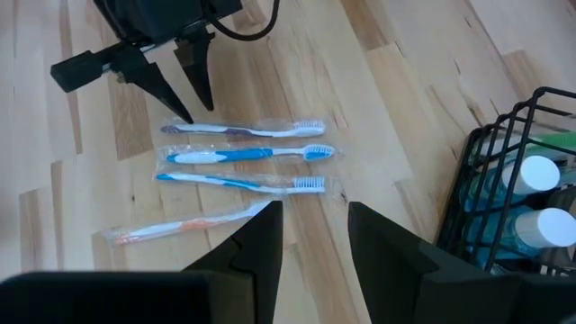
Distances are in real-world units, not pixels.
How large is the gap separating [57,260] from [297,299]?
0.272 meters

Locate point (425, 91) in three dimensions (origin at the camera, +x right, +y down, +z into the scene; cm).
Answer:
(14.6, -7.6, 31.0)

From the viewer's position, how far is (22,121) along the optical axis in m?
0.376

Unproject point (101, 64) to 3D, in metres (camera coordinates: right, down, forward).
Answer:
(-0.155, -0.082, 0.241)

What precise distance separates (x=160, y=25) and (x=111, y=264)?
0.252 metres

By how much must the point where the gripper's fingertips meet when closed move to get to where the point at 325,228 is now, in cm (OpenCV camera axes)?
(2.6, 4.6, 18.3)

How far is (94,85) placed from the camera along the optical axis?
374 mm

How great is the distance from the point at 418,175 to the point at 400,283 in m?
0.249

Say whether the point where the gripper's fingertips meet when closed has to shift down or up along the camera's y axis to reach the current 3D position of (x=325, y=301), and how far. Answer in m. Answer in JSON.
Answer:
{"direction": "down", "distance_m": 0.112}

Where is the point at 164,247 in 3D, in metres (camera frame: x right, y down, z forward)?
(-0.132, 0.089, 0.310)

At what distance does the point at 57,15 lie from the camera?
16.21 inches

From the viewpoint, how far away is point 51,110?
0.374 m

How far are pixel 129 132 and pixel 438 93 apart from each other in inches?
13.97

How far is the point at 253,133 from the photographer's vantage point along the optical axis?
0.324 meters

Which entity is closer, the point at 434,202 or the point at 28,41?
the point at 434,202

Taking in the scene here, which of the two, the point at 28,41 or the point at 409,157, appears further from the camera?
the point at 28,41

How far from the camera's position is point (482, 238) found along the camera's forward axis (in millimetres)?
213

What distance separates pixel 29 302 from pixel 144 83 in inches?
10.51

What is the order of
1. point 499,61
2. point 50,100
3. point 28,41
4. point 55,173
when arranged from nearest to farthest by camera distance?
point 499,61
point 55,173
point 50,100
point 28,41

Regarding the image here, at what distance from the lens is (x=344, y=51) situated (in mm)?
335

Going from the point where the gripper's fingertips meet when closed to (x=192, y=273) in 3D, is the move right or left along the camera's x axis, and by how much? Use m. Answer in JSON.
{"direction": "left", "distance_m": 0.023}

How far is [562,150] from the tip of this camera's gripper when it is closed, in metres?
0.181

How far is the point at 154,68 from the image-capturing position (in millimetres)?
263

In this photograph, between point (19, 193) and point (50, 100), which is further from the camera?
point (50, 100)

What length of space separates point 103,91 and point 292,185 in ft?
0.897

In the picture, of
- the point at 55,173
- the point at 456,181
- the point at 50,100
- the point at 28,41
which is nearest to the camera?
the point at 456,181

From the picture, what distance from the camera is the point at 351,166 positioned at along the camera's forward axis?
303mm
